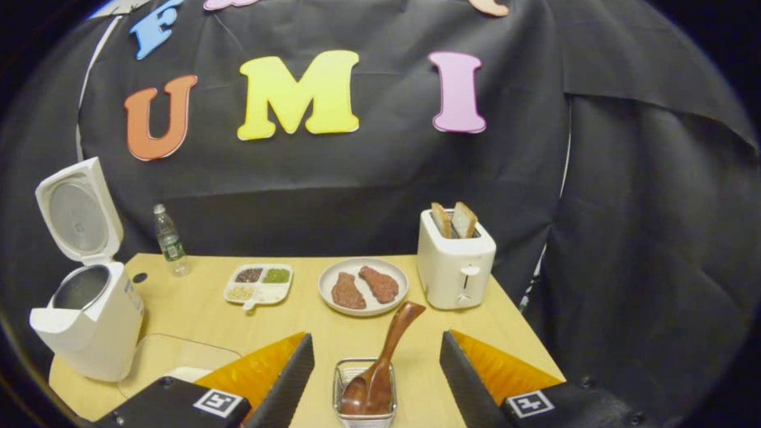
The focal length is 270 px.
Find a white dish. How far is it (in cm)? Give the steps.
Position in the image: (351, 264)
Endpoints: (318, 287), (408, 287)
Span in pixels = 408 - 318 = 90 px
Actual span: about 20.5 cm
Depth = focal length * actual span / span in pixels = 270 * 20.5 / 90 = 61.5 cm
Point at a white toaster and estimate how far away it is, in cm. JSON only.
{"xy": [453, 259], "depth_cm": 46.1}
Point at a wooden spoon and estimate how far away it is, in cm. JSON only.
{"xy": [369, 391], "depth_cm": 25.9}
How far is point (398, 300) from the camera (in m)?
0.53
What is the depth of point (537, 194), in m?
0.83
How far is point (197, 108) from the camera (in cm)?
57.7
